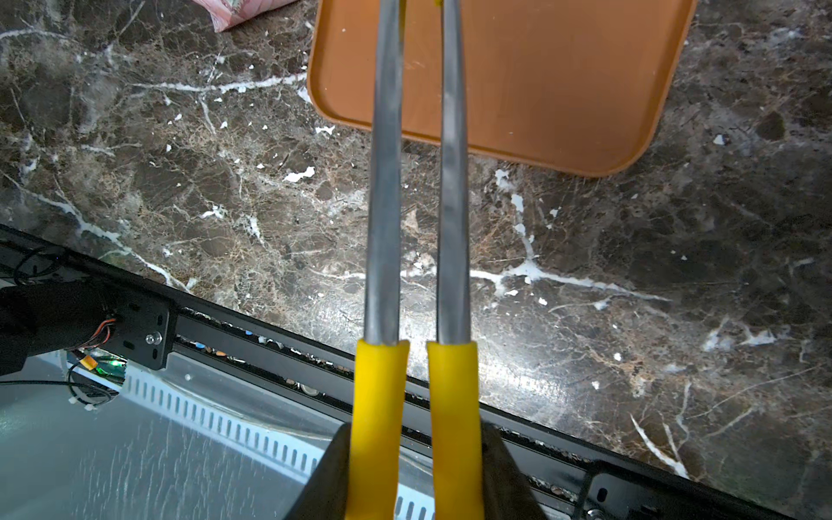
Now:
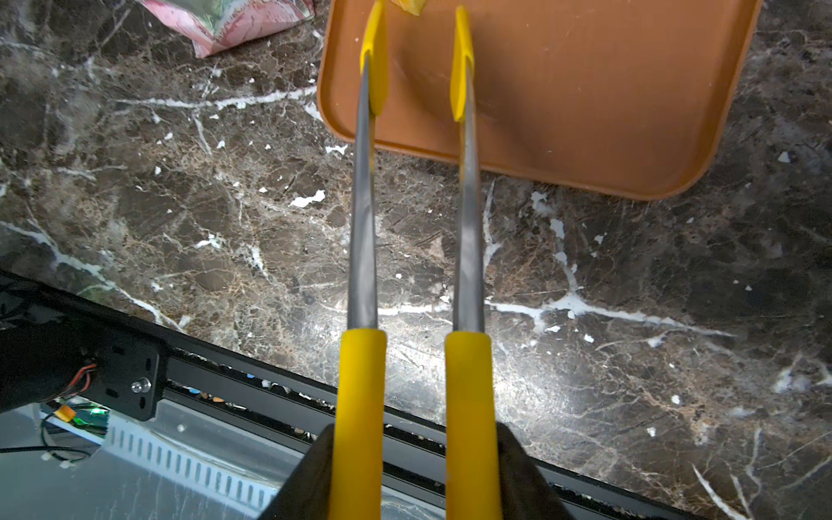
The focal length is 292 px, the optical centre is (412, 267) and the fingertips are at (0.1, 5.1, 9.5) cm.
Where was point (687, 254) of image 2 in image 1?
[631, 227]
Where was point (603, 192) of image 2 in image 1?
[558, 170]
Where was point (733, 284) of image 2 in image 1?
[670, 254]
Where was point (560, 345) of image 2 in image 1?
[518, 307]
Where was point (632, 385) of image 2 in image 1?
[579, 343]
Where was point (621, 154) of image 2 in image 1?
[574, 136]
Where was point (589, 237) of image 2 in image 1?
[545, 210]
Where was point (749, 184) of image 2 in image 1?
[687, 164]
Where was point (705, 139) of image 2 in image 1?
[647, 122]
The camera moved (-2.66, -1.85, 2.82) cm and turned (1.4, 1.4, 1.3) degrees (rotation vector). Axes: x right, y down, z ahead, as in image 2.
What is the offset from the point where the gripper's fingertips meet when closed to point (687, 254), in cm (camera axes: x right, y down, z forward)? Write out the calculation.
In image 1: (631, 227)
Lens distortion: small
Corrected for the turn = (631, 227) rotated by (-1.4, -1.4, -1.3) degrees = (619, 230)
Disparity in x = 619 - 687 = -68 px
Pixels from centre = 619 - 412 = 207 px
Depth = (focal length × move right - pixels from centre × move ahead) / disparity = (292 × (-2.66) - 207 × 2.82) / (-68) = (-776.72 - 583.74) / (-68) = -1360.46 / (-68) = 20.0 cm
Right of the camera = (x - centre x) × depth / focal length = (687 - 412) × 20.0 / 292 = 18.8 cm
Down from the camera = (y - centre y) × depth / focal length = (254 - 267) × 20.0 / 292 = -0.9 cm
From the fingertips = (right, down, depth) - fingertips = (18.8, -0.9, 20.0) - (0.1, 5.1, 9.5) = (18.7, -6.0, 10.5) cm
Would the fingertips close on that exact spot? no
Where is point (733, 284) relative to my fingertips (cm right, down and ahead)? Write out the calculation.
In image 1: (670, 254)
Lens distortion: small
Corrected for the turn = (670, 254) rotated by (-1.4, -1.4, -1.3) degrees = (657, 256)
Disparity in x = 657 - 733 = -76 px
Pixels from centre = 657 - 412 = 245 px
Depth = (focal length × move right - pixels from centre × move ahead) / disparity = (292 × (-2.66) - 245 × 2.82) / (-76) = (-776.72 - 690.9) / (-76) = -1467.62 / (-76) = 19.3 cm
Right of the camera = (x - centre x) × depth / focal length = (733 - 412) × 19.3 / 292 = 21.2 cm
Down from the camera = (y - centre y) × depth / focal length = (284 - 267) × 19.3 / 292 = 1.1 cm
From the fingertips = (right, down, depth) - fingertips = (21.2, 1.1, 19.3) - (0.1, 5.1, 9.5) = (21.1, -4.0, 9.8) cm
Would the fingertips close on that exact spot? no
